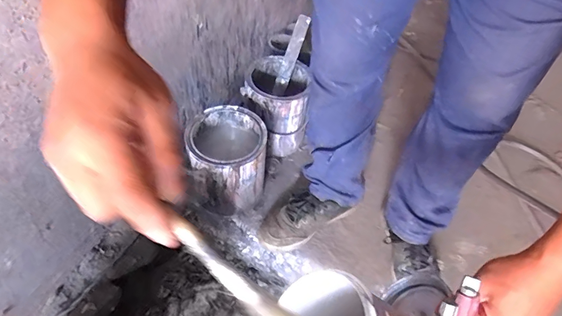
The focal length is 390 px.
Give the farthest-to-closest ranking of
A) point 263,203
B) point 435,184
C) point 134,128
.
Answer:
point 263,203 > point 435,184 > point 134,128

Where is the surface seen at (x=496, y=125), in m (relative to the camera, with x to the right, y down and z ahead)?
(0.323, -0.049, 0.585)

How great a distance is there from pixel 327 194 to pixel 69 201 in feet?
1.650

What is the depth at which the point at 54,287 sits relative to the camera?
2.528ft

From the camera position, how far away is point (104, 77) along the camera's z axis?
8.98 inches

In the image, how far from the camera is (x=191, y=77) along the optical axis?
35.92 inches

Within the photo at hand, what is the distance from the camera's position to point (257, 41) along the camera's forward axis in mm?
1176

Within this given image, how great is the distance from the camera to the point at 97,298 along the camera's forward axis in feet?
2.630

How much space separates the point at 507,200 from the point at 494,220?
0.261ft

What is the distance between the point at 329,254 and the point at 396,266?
0.147 meters

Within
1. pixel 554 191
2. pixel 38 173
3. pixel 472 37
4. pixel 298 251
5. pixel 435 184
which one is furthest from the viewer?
pixel 554 191

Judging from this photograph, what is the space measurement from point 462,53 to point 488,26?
49 mm

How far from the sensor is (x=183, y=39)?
2.696 feet

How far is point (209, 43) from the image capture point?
3.069 feet

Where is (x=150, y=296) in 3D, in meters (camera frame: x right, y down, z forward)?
(-0.339, 0.359, 1.013)

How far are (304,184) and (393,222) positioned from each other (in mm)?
259

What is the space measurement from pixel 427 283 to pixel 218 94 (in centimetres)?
76.0

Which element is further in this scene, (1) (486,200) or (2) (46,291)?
(1) (486,200)

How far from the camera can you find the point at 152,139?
23.6 cm

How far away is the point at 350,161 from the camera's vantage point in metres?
0.792

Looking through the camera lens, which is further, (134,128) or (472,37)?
(472,37)

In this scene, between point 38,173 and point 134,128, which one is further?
point 38,173

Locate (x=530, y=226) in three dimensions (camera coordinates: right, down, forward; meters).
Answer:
(0.653, 0.181, 1.022)
